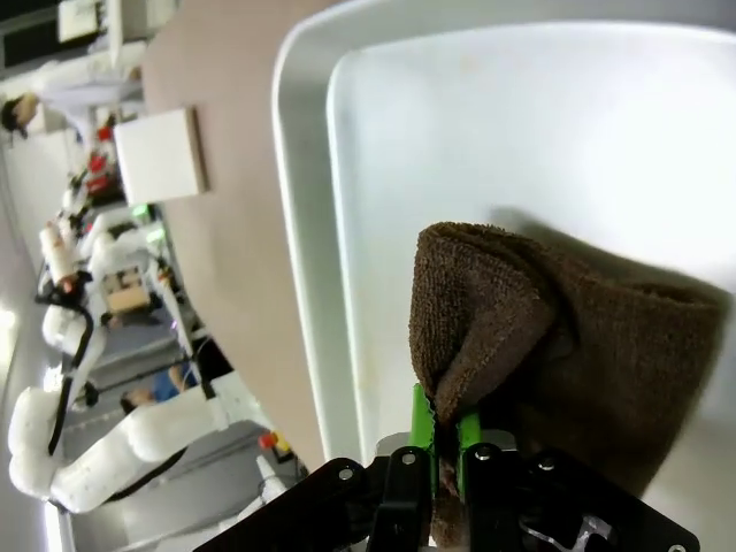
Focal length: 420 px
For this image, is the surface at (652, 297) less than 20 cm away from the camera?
Yes.

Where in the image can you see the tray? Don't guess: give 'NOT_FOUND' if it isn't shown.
(346, 173)

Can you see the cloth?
Yes.

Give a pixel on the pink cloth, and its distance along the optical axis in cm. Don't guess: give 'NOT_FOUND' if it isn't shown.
NOT_FOUND

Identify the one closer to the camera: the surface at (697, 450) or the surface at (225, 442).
The surface at (697, 450).

